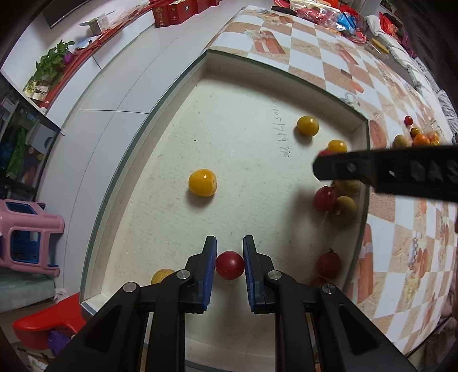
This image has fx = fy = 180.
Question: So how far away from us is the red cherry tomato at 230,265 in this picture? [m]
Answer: 0.111 metres, roughly.

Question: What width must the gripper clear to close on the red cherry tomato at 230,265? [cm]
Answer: Looks like 2.1 centimetres.

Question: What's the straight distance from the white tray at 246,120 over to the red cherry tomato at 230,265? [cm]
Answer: About 13.5 centimetres.

